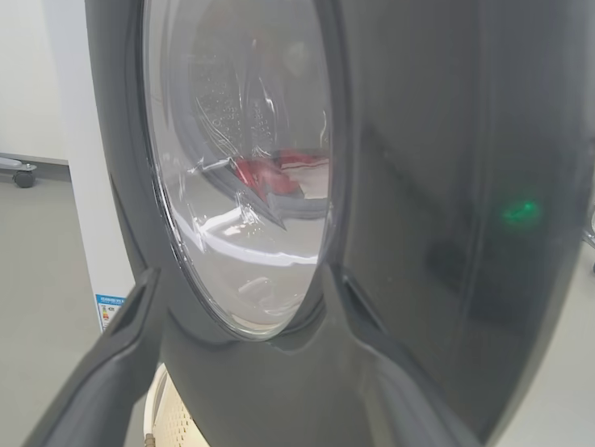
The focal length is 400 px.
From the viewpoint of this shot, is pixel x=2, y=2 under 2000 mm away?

yes

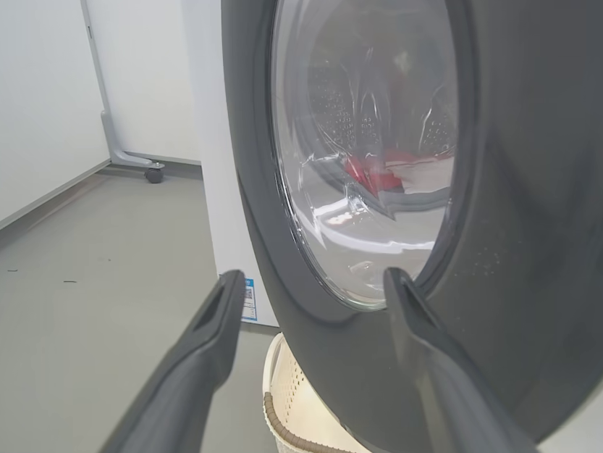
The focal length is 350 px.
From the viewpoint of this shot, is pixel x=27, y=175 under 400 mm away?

no

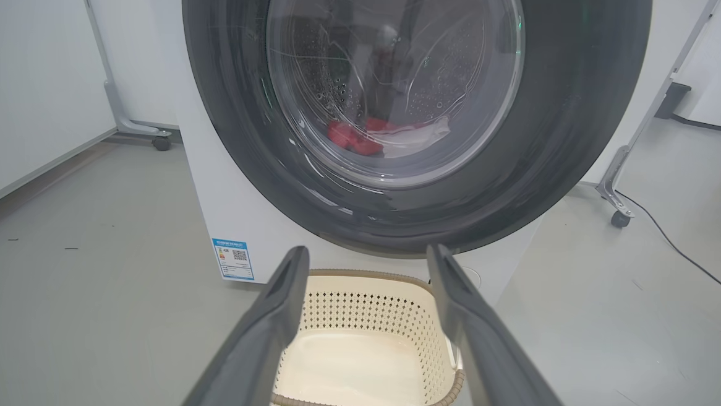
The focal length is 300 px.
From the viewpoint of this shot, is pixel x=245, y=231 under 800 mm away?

yes

